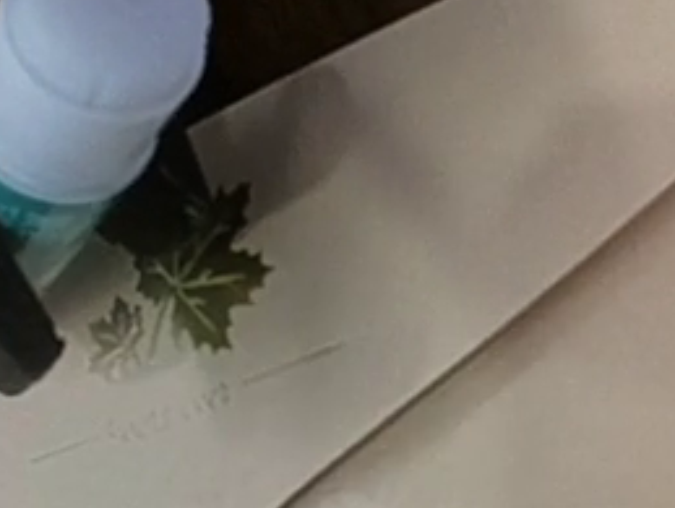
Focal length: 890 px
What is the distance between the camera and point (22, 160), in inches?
2.8 in

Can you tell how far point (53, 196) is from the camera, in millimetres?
75 mm

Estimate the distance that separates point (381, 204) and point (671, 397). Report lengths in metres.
0.040 m

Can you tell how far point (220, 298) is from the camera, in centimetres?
11.2 cm

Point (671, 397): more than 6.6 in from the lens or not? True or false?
false

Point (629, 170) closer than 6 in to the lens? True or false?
true

